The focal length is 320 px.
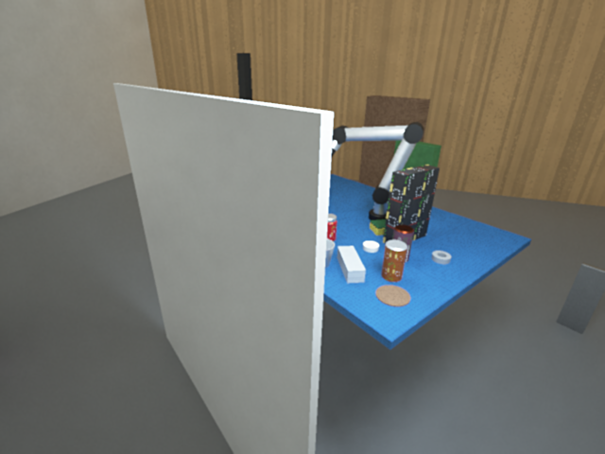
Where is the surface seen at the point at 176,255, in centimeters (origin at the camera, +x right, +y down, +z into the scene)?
(-45.2, 10.3, 116.3)

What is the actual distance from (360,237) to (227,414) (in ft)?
2.695

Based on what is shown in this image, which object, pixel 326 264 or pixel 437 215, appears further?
pixel 437 215

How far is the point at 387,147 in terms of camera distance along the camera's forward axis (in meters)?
2.554

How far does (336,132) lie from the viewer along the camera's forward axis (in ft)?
4.759

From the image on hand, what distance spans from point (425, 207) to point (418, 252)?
0.180 meters

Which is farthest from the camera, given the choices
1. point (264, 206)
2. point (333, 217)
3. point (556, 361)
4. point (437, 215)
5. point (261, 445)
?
point (556, 361)

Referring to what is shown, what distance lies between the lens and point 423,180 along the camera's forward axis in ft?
3.893

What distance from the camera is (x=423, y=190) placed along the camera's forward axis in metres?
1.207

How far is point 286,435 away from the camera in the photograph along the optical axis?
2.534ft

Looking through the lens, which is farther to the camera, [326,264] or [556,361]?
[556,361]

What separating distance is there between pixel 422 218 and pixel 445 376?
33.69 inches

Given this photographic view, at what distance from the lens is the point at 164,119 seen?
88.1cm

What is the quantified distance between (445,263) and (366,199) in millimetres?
669

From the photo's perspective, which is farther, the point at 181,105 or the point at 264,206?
the point at 181,105

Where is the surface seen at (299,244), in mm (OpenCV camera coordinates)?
(-5, 28, 522)

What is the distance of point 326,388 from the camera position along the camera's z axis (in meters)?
1.512

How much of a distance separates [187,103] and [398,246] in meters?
0.697

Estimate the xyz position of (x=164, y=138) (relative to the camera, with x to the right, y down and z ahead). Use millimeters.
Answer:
(-391, -251, 923)

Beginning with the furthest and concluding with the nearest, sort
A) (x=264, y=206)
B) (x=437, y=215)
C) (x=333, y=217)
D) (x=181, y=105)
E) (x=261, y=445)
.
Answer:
1. (x=437, y=215)
2. (x=333, y=217)
3. (x=261, y=445)
4. (x=181, y=105)
5. (x=264, y=206)

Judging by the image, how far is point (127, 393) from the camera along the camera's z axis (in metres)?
1.468

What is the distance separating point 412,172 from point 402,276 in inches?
14.74

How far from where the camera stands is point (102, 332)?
5.940 ft
